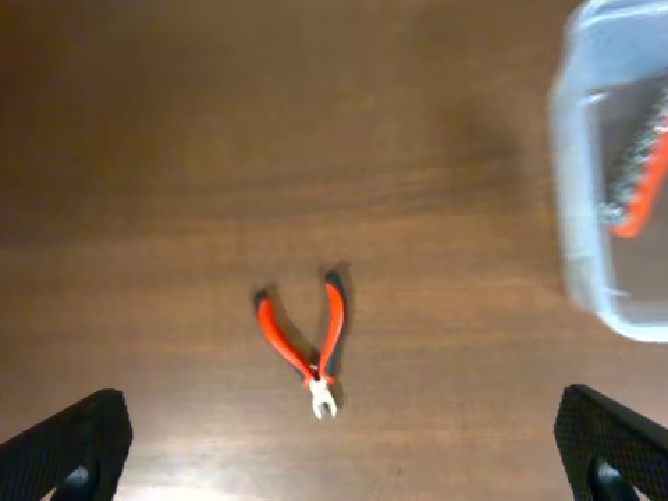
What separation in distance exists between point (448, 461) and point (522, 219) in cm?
18.5

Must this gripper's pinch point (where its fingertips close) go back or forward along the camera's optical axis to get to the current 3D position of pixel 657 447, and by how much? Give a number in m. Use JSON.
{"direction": "back", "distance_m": 0.030}

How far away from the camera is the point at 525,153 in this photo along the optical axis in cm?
33.2

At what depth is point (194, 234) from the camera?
0.39 metres

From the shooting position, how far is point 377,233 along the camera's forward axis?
351 millimetres

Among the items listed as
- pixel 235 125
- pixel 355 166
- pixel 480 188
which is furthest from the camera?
pixel 235 125

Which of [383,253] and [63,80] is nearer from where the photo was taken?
[383,253]

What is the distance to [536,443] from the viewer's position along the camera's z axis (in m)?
0.31

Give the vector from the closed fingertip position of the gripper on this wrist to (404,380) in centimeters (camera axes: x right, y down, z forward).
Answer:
(5.1, 6.4, 24.2)

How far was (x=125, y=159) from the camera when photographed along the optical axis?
1.337 ft

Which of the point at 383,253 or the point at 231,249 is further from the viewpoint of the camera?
the point at 231,249

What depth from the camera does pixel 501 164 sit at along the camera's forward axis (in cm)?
33.5

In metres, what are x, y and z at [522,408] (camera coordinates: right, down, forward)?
(0.135, 0.113, 0.318)

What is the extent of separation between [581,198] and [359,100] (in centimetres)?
18.1

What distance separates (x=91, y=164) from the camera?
415 mm

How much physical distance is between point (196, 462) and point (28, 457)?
13.34 inches

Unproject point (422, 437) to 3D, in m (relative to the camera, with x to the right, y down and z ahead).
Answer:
(0.066, 0.139, 0.331)

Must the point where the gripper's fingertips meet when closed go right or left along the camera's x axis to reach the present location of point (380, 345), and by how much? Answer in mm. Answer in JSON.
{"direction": "right", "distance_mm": 34}

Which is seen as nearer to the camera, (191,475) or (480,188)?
(480,188)

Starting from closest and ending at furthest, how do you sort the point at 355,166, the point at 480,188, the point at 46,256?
1. the point at 480,188
2. the point at 355,166
3. the point at 46,256

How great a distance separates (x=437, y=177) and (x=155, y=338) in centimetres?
26.8

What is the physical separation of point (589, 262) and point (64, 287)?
418 mm

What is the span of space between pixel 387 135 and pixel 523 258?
0.458 ft

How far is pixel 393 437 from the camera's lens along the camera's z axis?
336 millimetres

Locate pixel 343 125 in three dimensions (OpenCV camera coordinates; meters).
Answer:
(0.008, -0.100, 0.365)

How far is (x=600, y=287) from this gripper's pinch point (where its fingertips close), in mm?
194

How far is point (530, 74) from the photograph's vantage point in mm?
336
